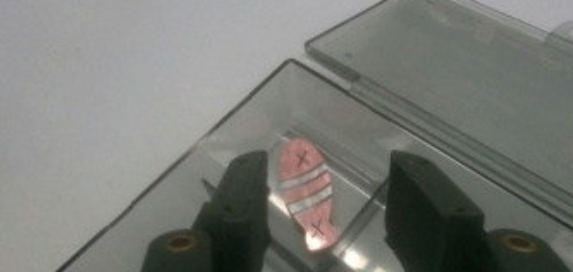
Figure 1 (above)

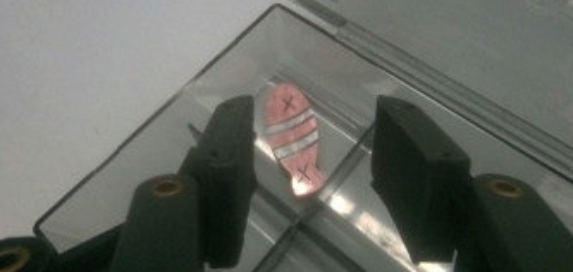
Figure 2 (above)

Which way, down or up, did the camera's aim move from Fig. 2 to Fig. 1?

Up

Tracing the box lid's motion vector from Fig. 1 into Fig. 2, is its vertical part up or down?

Up

